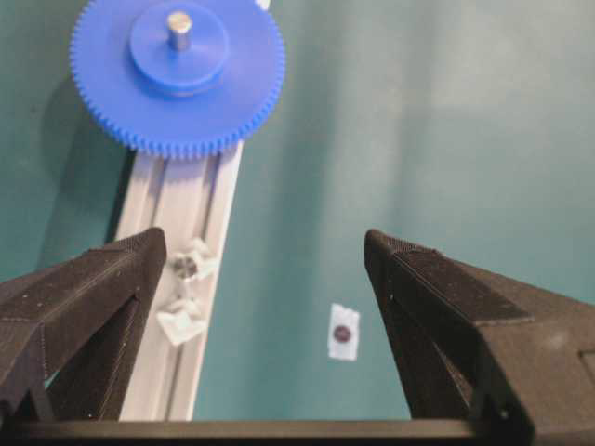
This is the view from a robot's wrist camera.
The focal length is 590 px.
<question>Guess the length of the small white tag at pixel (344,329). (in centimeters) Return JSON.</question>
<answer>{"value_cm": 3.0}</answer>
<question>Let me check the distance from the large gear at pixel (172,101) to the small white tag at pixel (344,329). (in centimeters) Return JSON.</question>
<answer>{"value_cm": 16.2}</answer>
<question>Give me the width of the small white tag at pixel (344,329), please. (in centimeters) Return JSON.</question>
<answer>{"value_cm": 1.7}</answer>
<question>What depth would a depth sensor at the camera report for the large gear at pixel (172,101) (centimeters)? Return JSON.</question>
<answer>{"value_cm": 31.8}</answer>
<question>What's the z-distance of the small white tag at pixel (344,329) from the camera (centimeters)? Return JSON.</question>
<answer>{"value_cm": 34.6}</answer>
